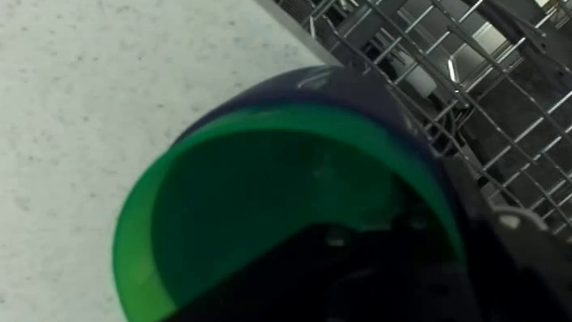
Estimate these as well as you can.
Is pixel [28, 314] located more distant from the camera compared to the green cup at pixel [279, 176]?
Yes
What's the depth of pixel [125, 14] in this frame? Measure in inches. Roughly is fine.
8 inches or so.
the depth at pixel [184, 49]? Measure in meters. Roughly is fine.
I'd estimate 0.21 meters.
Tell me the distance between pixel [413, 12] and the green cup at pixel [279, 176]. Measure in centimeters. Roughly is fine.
About 36 centimeters, straight-line.
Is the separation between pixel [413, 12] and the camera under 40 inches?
Yes
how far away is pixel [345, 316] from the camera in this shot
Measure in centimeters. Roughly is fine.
Roughly 12 centimeters from the viewpoint.
